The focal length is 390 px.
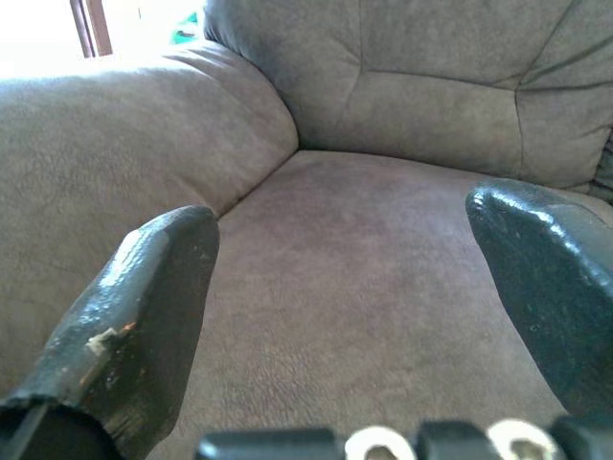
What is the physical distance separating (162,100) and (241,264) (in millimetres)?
205

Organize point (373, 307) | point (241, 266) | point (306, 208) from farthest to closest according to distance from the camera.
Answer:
point (306, 208) > point (241, 266) > point (373, 307)

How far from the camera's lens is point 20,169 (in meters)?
0.26

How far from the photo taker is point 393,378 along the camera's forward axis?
9.89 inches

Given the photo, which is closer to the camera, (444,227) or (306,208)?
(444,227)

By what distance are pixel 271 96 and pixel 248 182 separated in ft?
0.61

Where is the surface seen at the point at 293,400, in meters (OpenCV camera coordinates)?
(-0.007, 0.114, 0.246)

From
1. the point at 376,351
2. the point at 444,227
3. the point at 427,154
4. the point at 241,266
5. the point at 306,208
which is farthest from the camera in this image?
the point at 427,154

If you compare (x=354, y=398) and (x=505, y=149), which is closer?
(x=354, y=398)

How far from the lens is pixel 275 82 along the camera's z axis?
1.946 feet

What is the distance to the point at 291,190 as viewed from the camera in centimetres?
45.7

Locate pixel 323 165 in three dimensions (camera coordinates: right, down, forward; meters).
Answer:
(0.025, -0.079, 0.531)

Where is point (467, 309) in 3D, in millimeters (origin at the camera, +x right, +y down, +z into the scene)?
(124, 66, 292)

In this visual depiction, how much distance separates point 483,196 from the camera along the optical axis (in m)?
0.09

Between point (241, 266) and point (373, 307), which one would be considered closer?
point (373, 307)

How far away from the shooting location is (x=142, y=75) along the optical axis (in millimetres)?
427

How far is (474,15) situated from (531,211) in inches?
21.92

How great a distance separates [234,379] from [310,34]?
49.3cm

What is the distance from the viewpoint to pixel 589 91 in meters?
0.52

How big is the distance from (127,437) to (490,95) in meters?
0.59

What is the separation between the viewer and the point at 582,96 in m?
0.52

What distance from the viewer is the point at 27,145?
27.8cm

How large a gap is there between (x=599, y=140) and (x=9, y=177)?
0.67 metres
